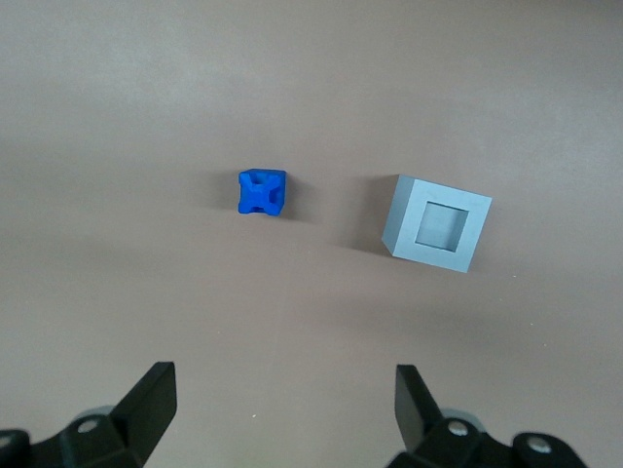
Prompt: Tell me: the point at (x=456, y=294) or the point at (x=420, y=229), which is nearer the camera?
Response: The point at (x=420, y=229).

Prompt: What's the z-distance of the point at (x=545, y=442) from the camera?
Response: 9.1 centimeters.

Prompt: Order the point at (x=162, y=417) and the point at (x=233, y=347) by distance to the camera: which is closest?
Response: The point at (x=162, y=417).

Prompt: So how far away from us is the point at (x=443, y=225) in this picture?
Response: 43.5 centimeters.

